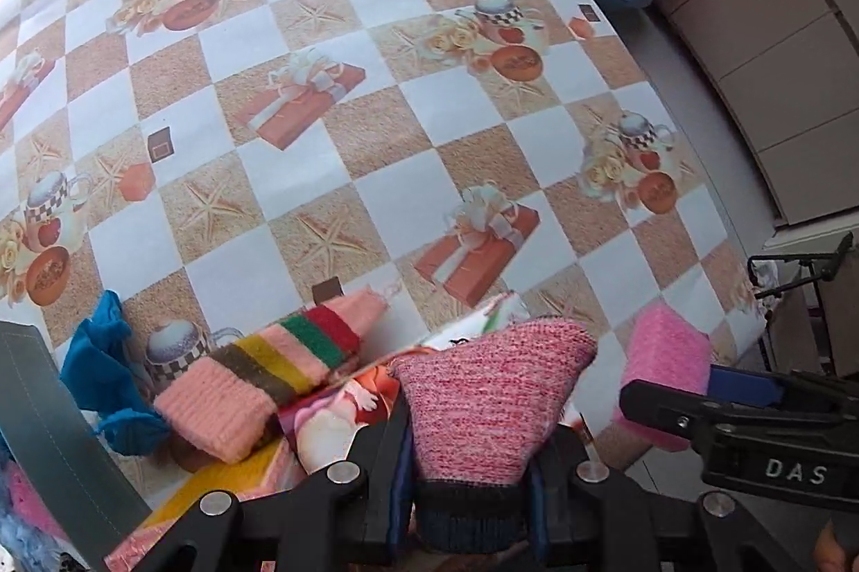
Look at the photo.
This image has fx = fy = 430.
[request] Which object lies further away from the lens, the striped cloth at 220,404 or the pink knit cloth at 485,401?
[reply] striped cloth
[request] Next, the distance between the striped cloth at 220,404 and the pink knit cloth at 485,401. Use inches. A rough figure will do. Just the number.
[reply] 7
[request] How far away does the blue cloth at 108,398 sit from the point where this was shot (inches)? A rough figure will do. Just the number.
[reply] 7
[request] Check whether the width of the pink knit cloth at 485,401 is under 0.8 inches. Yes or no?
[reply] No.
